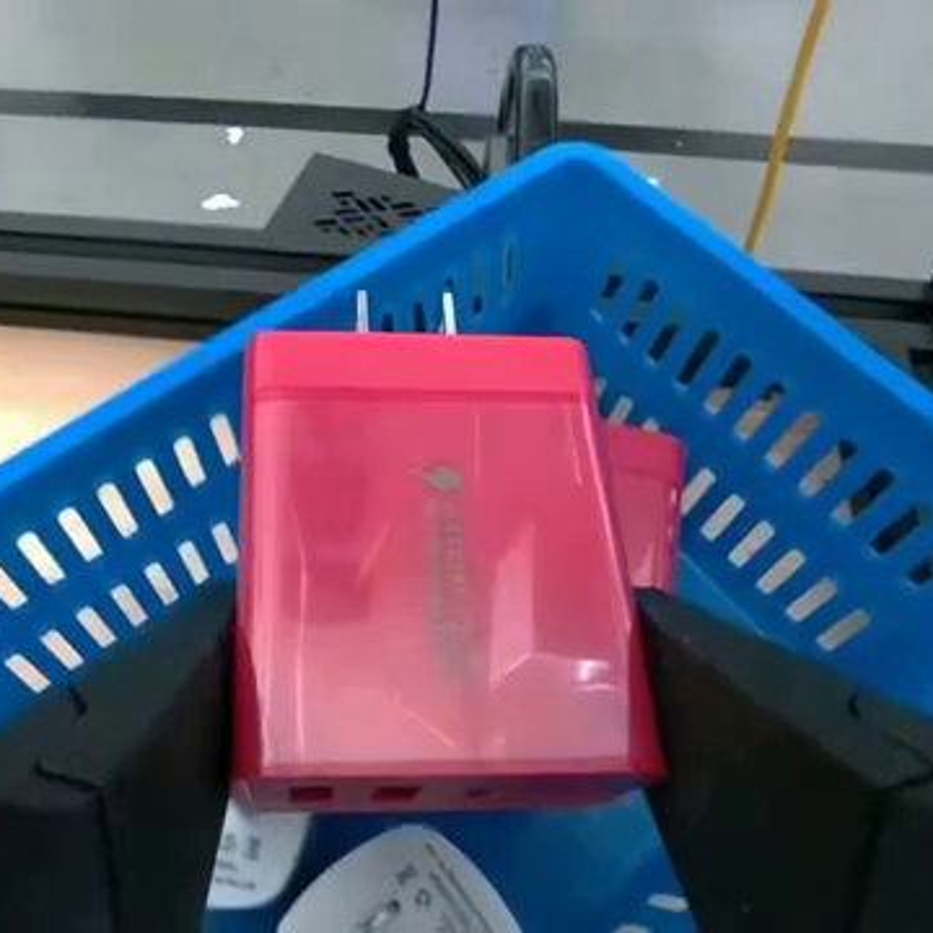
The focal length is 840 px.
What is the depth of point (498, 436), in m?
0.100
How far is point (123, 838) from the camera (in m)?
0.062
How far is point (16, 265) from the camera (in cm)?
19.8
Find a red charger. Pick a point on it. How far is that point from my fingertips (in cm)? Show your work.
Where the fingertips would meet: at (425, 614), depth ≈ 10.9 cm
Red charger: at (447, 695), depth ≈ 8.6 cm
Ahead = object depth - fingertip depth = 8.6 - 10.9 = -2.3 cm
Right of the fingertips ≈ 0.0 cm
Down from the fingertips ≈ 0.5 cm
Total distance = sqrt(ahead^2 + right^2 + down^2) = sqrt((-2.3)^2 + 0.0^2 + 0.5^2) = 2.4 cm
